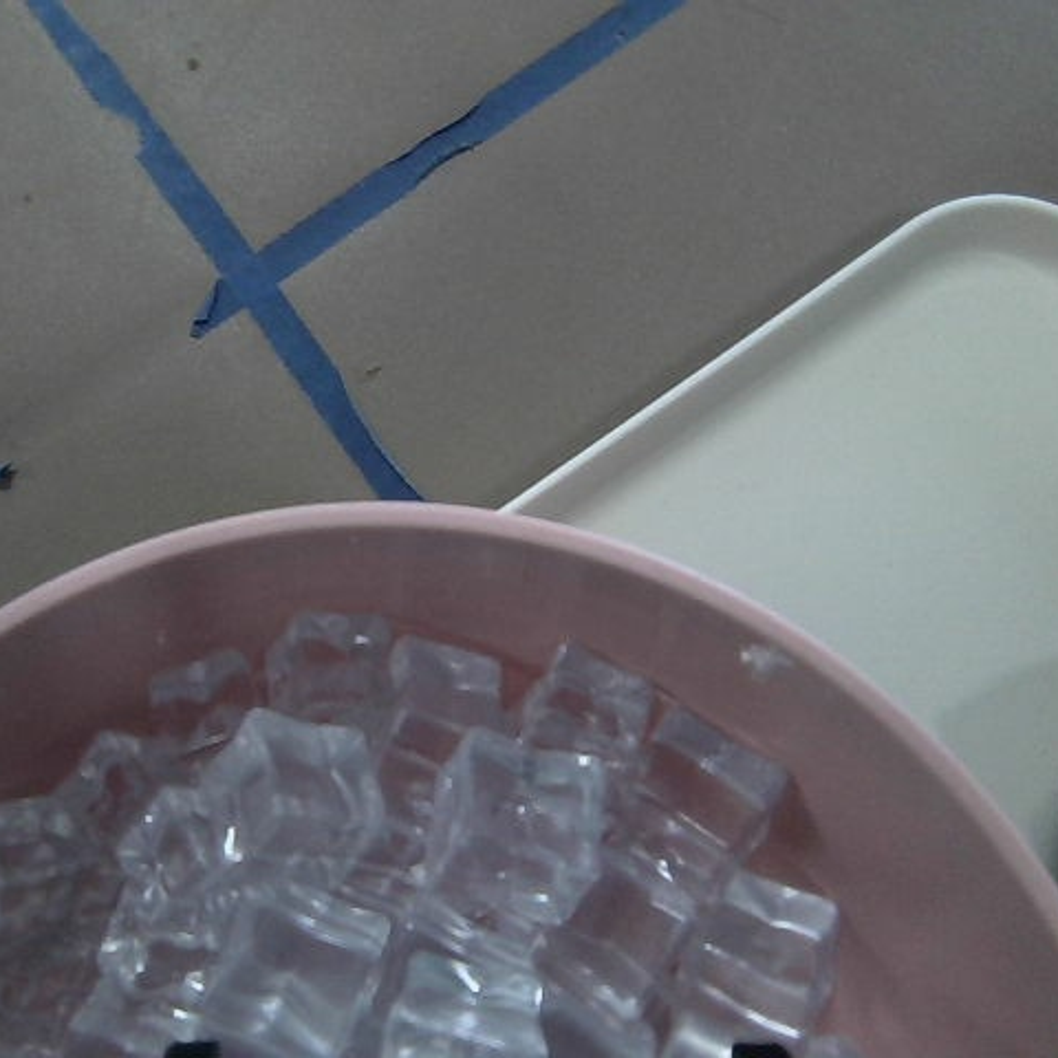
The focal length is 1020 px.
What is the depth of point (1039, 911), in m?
0.14
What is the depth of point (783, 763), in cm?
17.4
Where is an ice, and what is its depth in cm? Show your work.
Position in the image: (428, 1026)
Opposite edges: (393, 1005), (538, 1005)
Span in pixels = 538 − 393 = 145 px
Actual span ≈ 2.3 cm
Depth = focal length × actual span / span in pixels = 1020 × 2.3 / 145 = 16.2 cm
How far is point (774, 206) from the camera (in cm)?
25.1
